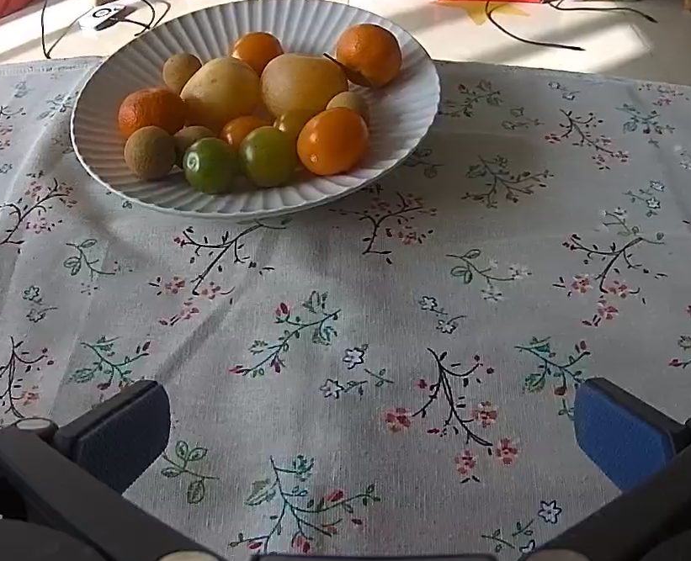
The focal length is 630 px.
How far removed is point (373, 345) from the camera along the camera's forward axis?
265mm

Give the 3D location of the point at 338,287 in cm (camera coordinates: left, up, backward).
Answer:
(0.3, -0.3, -28.5)

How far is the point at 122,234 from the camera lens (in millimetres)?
316

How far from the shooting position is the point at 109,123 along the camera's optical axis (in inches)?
13.08

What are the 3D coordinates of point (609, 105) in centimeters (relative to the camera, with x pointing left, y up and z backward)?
(-17.7, 11.6, -38.3)

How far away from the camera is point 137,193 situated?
28.4 cm

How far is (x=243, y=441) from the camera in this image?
0.24 meters

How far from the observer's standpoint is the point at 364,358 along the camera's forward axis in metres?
0.26

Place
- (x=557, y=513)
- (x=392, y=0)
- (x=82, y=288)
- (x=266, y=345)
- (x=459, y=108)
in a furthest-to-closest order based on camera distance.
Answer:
(x=392, y=0)
(x=459, y=108)
(x=82, y=288)
(x=266, y=345)
(x=557, y=513)

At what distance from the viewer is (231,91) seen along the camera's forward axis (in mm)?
326

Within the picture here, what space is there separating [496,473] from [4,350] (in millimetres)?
227

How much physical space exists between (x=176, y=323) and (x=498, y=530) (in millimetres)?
167

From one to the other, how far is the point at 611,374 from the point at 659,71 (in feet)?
3.18

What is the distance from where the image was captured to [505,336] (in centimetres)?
27.0

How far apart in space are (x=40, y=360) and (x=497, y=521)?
210 millimetres

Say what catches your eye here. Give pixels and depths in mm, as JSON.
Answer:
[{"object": "white ribbed plate", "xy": [401, 140], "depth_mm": 310}, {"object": "brown kiwi", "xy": [150, 152], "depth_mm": 293}]

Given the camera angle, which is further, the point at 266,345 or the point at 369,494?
the point at 266,345

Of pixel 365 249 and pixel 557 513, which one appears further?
pixel 365 249
